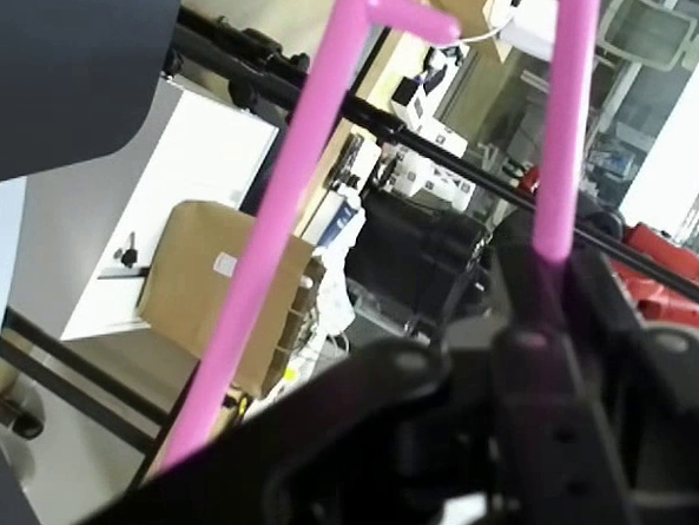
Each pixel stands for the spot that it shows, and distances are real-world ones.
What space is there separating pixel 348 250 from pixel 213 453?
1.996 meters

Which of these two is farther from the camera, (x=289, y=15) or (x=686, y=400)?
(x=289, y=15)

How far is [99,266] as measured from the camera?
1.439 m

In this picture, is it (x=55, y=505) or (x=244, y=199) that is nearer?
(x=244, y=199)

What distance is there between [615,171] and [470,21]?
126.13 inches

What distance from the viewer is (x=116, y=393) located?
217.5 cm

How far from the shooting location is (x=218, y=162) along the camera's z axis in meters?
1.602

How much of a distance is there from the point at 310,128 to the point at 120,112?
0.820 m

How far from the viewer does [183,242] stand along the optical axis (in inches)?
60.90

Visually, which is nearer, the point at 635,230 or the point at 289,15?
the point at 635,230

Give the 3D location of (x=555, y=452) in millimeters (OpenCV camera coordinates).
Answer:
(23, 21, 95)

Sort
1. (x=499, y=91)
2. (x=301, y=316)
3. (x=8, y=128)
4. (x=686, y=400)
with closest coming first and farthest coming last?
(x=686, y=400), (x=8, y=128), (x=301, y=316), (x=499, y=91)

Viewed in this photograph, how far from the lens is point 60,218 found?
4.745ft

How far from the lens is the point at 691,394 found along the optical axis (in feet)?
0.366

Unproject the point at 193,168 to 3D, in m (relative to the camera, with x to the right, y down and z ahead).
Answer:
(-0.273, -0.167, 1.534)

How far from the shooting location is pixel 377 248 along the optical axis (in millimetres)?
2071

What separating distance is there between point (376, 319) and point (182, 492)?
2.084 m

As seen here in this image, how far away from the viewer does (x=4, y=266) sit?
1.047 metres

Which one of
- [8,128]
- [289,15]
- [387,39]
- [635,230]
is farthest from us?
[289,15]

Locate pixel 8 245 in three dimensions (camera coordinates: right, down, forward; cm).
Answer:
(-40.0, -2.1, 104.4)

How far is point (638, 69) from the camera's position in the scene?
4.668 meters

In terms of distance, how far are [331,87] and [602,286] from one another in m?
0.059

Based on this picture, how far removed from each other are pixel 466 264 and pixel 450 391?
190.1 cm
